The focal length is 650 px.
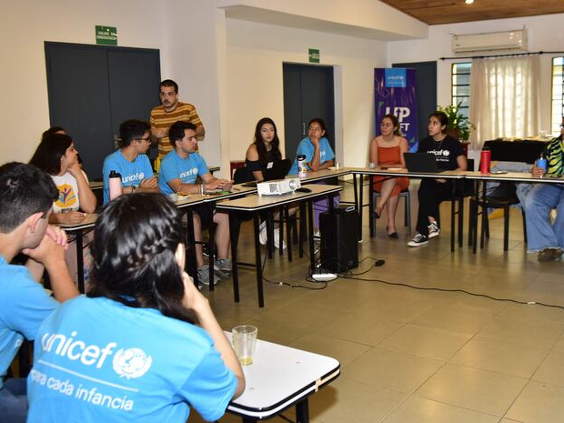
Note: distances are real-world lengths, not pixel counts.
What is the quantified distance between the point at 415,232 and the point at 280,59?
3.80m

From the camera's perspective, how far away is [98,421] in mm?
1321

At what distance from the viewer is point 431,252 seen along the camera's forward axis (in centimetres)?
586

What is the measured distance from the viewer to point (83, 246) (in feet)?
14.1

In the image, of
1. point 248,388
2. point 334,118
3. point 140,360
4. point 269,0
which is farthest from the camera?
point 334,118

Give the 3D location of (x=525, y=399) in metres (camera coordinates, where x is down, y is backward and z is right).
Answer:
(0.85, -2.93, 1.10)

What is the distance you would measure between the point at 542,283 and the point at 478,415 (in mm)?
2258

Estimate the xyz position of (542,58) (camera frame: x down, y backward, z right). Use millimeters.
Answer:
(-2503, -10564, 4268)

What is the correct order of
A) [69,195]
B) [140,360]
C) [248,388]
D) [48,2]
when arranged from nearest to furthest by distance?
[140,360]
[248,388]
[69,195]
[48,2]

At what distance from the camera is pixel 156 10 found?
7589mm

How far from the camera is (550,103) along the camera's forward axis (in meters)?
10.6

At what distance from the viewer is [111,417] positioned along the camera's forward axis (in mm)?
1316

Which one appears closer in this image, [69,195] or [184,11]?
[69,195]

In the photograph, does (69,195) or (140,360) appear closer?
(140,360)

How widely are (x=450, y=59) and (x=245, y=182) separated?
687 cm

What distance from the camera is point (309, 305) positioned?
14.7 feet

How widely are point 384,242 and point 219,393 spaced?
16.7 ft

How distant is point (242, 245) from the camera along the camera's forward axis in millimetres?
6470

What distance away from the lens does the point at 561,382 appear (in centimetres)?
310

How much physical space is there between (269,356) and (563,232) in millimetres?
4283

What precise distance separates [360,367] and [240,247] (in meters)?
3.12

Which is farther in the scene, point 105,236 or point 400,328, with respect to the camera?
point 400,328

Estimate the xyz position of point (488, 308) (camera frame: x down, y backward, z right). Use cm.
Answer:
(64, -424, 136)
